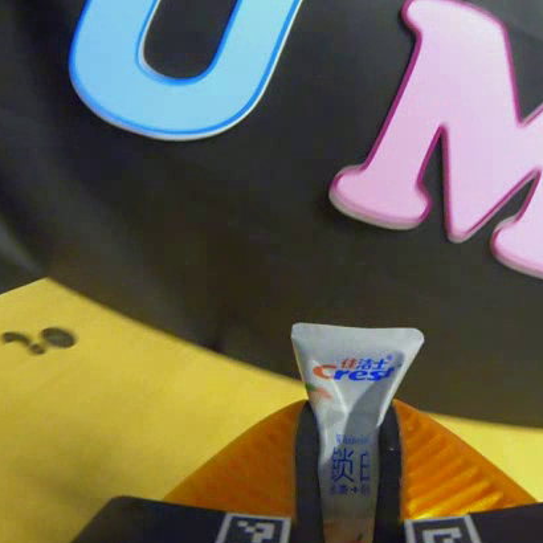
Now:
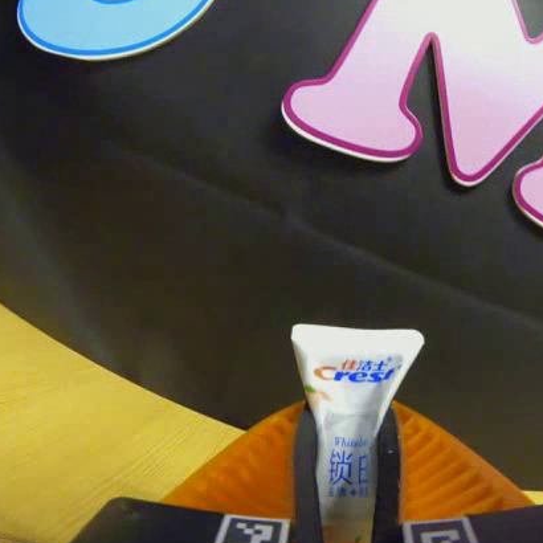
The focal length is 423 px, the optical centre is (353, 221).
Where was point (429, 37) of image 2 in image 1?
[441, 126]
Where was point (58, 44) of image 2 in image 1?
[126, 118]
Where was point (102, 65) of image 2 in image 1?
[174, 142]
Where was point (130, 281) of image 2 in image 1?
[220, 295]
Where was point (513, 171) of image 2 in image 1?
[492, 228]
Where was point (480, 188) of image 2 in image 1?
[467, 243]
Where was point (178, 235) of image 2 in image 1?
[257, 267]
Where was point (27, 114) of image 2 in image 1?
[108, 173]
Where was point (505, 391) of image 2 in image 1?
[480, 361]
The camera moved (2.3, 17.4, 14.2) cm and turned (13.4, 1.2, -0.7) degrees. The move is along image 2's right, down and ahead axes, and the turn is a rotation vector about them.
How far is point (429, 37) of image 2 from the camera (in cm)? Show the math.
Same point in image 1: (441, 126)
Lens distortion: too large to triangulate
Estimated depth ≈ 33.8 cm
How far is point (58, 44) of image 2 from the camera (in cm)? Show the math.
Same point in image 1: (126, 118)
Lens distortion: too large to triangulate
Estimated depth ≈ 33.3 cm
